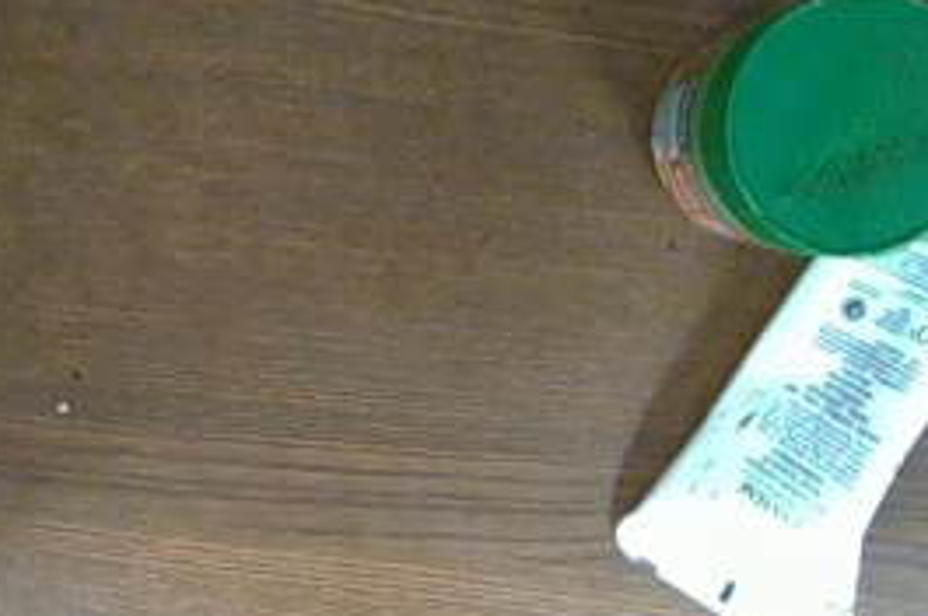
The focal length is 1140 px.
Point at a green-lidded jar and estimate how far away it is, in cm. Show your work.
Position in the image: (828, 113)
Endpoints: (781, 15), (869, 251)
Size in the image = sqrt((869 - 781)^2 + (251 - 15)^2) = 252 px
Real size ≈ 6.2 cm
Depth = focal length * real size / size in the image = 1140 * 6.2 / 252 = 28.0 cm
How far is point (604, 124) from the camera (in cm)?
36.0
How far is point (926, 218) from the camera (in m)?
0.278
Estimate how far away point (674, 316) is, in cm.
36.6
